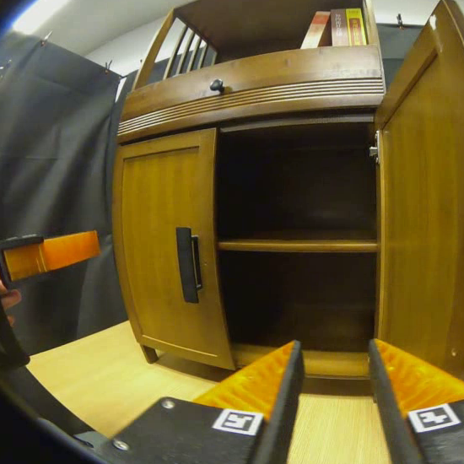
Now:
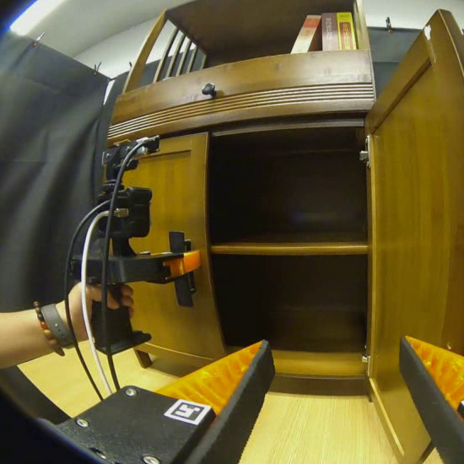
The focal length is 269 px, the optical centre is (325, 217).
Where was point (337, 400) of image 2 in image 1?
[340, 400]
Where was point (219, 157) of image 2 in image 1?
[228, 153]
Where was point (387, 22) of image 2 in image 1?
[398, 19]
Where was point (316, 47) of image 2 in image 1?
[326, 43]
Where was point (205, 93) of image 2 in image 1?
[213, 89]
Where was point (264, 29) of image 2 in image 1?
[272, 26]
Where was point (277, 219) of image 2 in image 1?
[287, 216]
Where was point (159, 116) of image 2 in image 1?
[168, 113]
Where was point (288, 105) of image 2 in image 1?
[297, 101]
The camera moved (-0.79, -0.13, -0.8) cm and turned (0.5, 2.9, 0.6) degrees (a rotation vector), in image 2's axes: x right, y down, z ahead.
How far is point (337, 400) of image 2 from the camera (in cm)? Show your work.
Same point in image 1: (340, 400)
Lens distortion: too large to triangulate
Depth by eye ~ 45.0 cm
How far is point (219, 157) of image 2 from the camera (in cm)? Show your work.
Same point in image 1: (228, 153)
Lens distortion: too large to triangulate
Depth by eye ~ 48.3 cm
